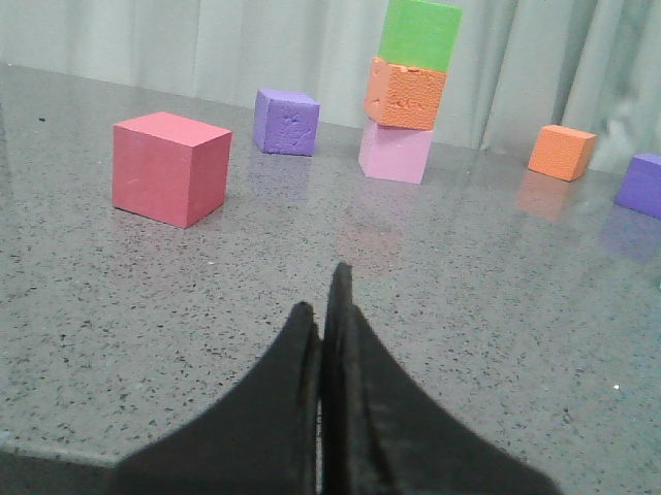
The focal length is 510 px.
the pink cube at <170, 157> depth from viewpoint (cm)	34.0
distance camera to the orange cube at <561, 155> (cm)	68.0
required jaw opening for the orange cube at <561, 155> (cm)	8.0
the pink cube at <170, 157> breadth (cm)	8.0
